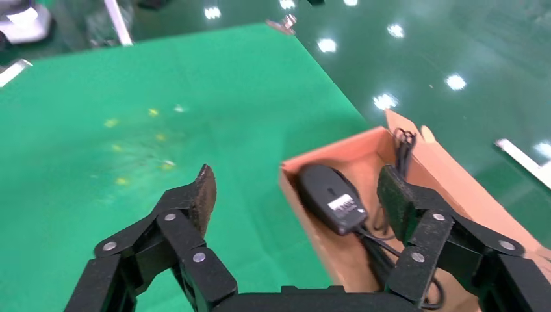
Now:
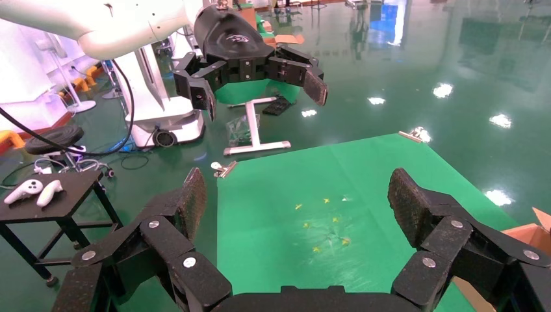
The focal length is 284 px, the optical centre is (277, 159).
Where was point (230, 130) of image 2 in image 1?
[91, 27]
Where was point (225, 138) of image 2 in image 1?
[85, 37]
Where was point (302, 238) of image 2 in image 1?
[106, 168]
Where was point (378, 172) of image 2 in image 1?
[230, 72]
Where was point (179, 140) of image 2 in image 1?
[13, 41]
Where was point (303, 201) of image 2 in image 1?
[119, 115]
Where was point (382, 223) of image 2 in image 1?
[220, 137]
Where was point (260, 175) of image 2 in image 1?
[61, 82]
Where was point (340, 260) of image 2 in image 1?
[154, 193]
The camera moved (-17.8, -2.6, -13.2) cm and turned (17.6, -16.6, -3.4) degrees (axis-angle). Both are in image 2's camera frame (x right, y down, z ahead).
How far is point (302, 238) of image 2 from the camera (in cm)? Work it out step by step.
Match in image 1: (106, 168)
Lens distortion: small
With the camera's turn undone = (106, 168) rotated by (-17.6, 16.6, 3.4) degrees = (196, 246)
Shift in x = 196 - 302 = -106 px
Pixels from centre = 196 - 277 = -81 px
Depth = (focal length * move right - pixels from centre * move ahead) / shift = (284 * (-17.8) - (-81) * (-13.2)) / (-106) = (-5055.2 - 1069.2) / (-106) = -6124.4 / (-106) = 57.8 cm
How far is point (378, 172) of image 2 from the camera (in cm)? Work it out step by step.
Match in image 1: (230, 72)
Lens distortion: small
With the camera's turn undone = (230, 72) rotated by (-17.6, 16.6, 3.4) degrees = (316, 162)
Shift in x = 316 - 378 = -62 px
Pixels from centre = 316 - 277 = 39 px
Depth = (focal length * move right - pixels from centre * move ahead) / shift = (284 * (-17.8) - 39 * (-13.2)) / (-62) = (-5055.2 - (-514.8)) / (-62) = -4540.4 / (-62) = 73.2 cm
